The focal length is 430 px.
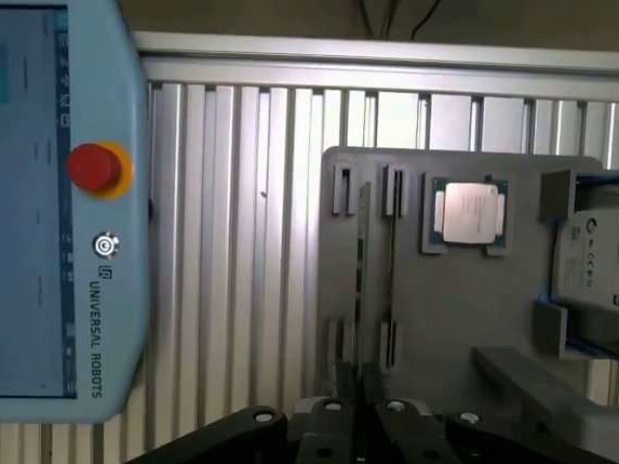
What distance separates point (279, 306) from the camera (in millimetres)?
323

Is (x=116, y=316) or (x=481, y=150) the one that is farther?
(x=481, y=150)

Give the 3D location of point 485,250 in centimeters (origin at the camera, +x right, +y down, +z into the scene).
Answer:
(12.7, 1.3, 30.2)

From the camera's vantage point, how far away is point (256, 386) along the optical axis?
1.061 feet

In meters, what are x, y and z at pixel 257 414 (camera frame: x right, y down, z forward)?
(-0.012, 0.044, 0.101)

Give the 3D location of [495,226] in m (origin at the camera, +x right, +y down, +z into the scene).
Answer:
(0.131, -0.004, 0.295)

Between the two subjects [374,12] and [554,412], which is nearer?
[554,412]

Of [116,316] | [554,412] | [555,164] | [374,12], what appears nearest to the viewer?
[554,412]

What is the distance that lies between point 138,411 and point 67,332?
0.08 meters

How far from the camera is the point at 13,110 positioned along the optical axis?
0.944ft

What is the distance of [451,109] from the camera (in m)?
0.32

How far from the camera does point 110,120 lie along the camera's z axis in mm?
281

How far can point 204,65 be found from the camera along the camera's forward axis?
323 mm

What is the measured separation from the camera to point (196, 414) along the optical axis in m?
0.32

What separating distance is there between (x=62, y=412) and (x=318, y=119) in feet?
0.90

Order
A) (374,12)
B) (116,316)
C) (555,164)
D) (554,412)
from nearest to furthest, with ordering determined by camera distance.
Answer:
(554,412), (116,316), (555,164), (374,12)

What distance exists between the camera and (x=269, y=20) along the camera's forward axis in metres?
1.17

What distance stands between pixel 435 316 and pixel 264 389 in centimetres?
14.2

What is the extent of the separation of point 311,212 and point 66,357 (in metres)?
0.20

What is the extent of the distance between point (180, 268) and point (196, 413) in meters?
0.11

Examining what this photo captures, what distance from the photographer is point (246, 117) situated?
0.32 m

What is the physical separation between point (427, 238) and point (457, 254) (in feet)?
0.10

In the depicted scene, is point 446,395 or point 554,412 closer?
point 554,412
